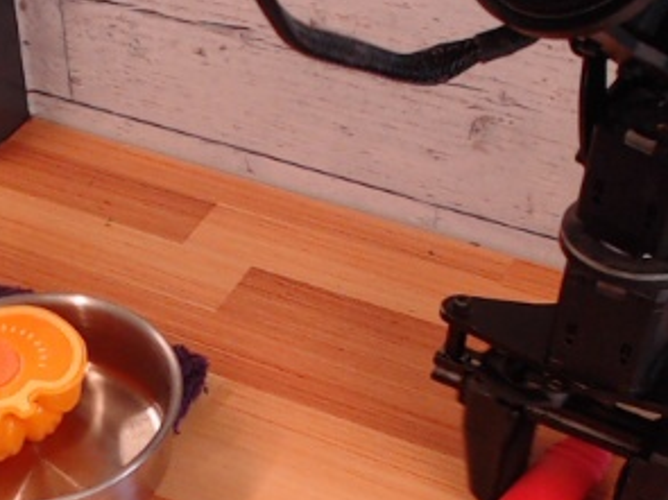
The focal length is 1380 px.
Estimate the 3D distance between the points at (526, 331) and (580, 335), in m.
0.026
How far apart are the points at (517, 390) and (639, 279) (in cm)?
7.0
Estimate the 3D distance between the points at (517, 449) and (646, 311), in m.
0.091
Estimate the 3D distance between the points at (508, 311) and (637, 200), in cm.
7.3
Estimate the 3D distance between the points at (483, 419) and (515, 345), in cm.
2.8
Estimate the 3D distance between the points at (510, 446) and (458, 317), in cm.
5.1
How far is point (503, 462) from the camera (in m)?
0.445
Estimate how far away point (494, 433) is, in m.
0.426
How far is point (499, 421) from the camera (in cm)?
42.2
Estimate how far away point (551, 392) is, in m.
0.421
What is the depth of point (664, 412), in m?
0.391
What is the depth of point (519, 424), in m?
0.441
